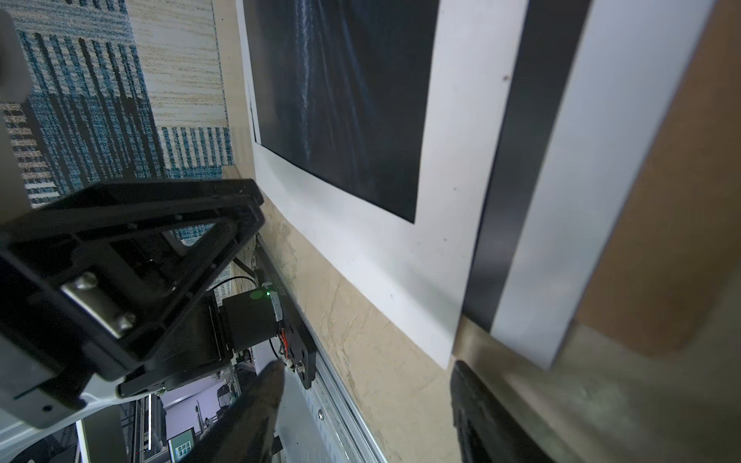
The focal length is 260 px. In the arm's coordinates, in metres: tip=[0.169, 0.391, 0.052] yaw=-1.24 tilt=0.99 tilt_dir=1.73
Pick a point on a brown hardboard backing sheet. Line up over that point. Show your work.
Brown hardboard backing sheet: pixel (672, 249)
Where the gripper would land: (429, 338)
Gap right in the image ≈ 0.056 m
Gap up in the image ≈ 0.059 m
Image right, in the arm's axes = (cos(yaw), sin(yaw)) = (cos(-1.24), sin(-1.24)) = (0.325, -0.946)
Image up, in the arm's axes = (-sin(yaw), cos(yaw)) = (0.946, 0.325)
Move = gap right × image right + gap up × image up = 0.056 × (0.325, -0.946) + 0.059 × (0.946, 0.325) = (0.074, -0.034) m
Target = tip + move = (0.169, 0.391) + (0.074, -0.034) = (0.243, 0.357) m
Distance to move = √(0.074² + (-0.034)²) = 0.081 m
Lined up before the move (within 0.02 m)? 0.081 ≥ 0.02, so no
